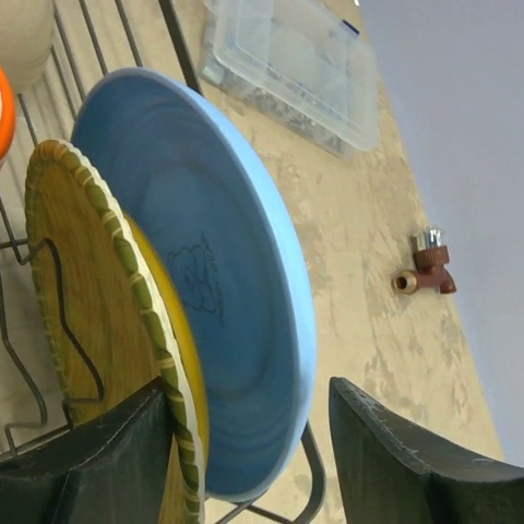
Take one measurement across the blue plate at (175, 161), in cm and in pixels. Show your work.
True size ≈ 14.5 cm
Opposite edges: (137, 67), (289, 459)
Size in pixels = sqrt((289 - 137)^2 + (459 - 67)^2) = 420 px
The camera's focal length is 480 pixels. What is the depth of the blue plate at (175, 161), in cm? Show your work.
Distance from the camera = focal length * true size / size in pixels = 480 * 14.5 / 420 = 16.6 cm
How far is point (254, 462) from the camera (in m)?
0.160
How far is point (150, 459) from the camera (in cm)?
9.8
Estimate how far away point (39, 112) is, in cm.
32.1
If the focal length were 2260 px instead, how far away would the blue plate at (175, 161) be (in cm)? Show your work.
Distance from the camera = focal length * true size / size in pixels = 2260 * 14.5 / 420 = 78.0 cm
